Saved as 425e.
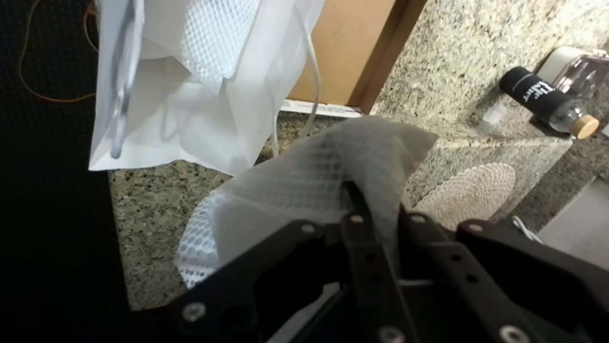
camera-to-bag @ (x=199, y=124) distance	36.9 centimetres
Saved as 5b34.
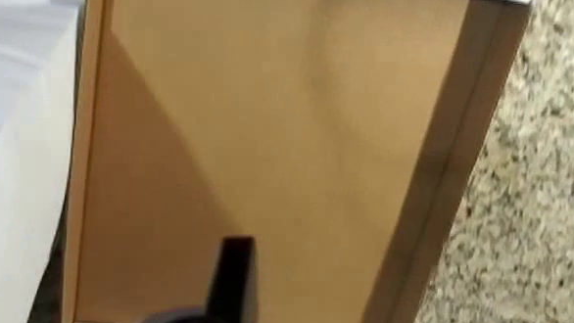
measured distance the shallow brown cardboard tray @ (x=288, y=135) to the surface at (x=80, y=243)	21.1 centimetres
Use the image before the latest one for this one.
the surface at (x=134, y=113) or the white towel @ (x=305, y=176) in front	The white towel @ (x=305, y=176)
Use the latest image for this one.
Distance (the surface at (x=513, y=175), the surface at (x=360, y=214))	14.7 centimetres
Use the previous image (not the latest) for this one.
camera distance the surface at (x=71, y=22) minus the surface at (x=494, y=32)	29.5 centimetres
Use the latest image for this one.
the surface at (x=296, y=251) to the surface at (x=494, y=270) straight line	20.4 centimetres
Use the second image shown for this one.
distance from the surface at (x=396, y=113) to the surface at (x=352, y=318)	22.3 centimetres
